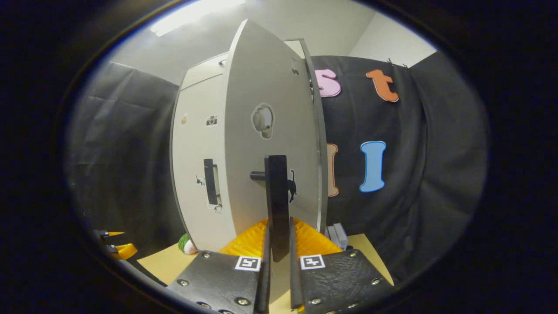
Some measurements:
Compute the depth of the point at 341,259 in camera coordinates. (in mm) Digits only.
57
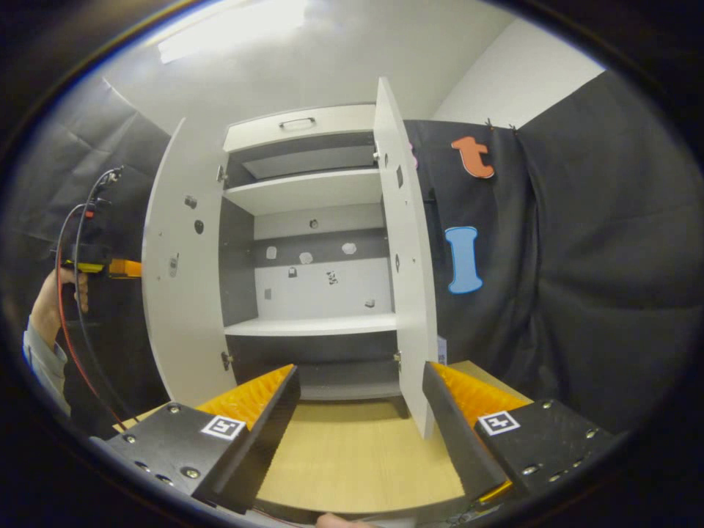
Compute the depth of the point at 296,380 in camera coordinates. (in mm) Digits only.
139
